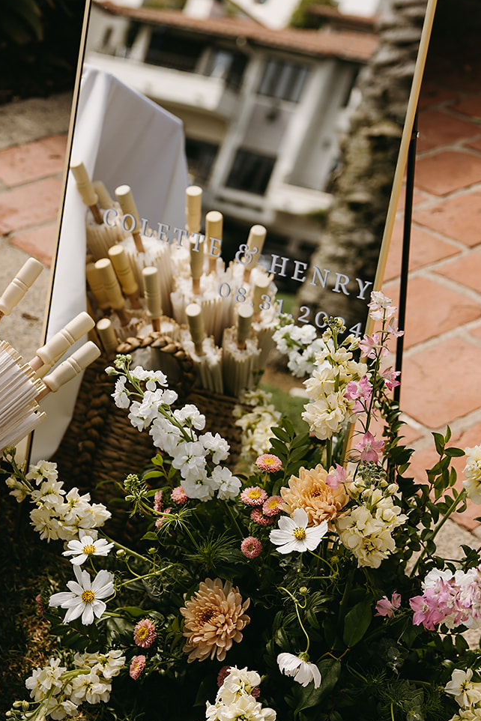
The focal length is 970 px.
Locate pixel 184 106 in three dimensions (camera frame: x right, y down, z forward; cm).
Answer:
(-10, -46, 174)

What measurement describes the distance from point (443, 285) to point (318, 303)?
0.94 metres

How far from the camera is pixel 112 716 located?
1.40m

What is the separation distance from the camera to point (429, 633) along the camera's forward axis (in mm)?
1290

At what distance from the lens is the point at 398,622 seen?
4.16ft

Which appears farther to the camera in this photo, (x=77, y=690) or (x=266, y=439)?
(x=266, y=439)

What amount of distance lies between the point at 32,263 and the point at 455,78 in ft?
9.02

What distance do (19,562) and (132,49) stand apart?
92 centimetres

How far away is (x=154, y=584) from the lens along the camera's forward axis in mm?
1383

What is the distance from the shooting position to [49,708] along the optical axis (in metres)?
1.25

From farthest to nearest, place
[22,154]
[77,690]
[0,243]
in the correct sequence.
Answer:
1. [22,154]
2. [0,243]
3. [77,690]

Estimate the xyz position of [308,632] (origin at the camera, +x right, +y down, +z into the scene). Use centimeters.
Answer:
(9, 35, 126)

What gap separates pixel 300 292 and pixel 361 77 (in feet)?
1.25

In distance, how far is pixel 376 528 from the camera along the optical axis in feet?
3.87

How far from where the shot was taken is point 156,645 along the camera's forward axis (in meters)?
1.37

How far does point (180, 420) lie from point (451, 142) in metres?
2.23

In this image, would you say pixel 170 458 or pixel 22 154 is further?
pixel 22 154

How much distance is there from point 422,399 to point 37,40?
6.93 feet

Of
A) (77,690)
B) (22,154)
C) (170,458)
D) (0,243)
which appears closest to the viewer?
(77,690)

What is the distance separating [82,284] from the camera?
160cm

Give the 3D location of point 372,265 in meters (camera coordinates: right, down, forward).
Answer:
(0.22, -0.16, 1.61)

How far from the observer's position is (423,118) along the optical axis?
11.1 feet
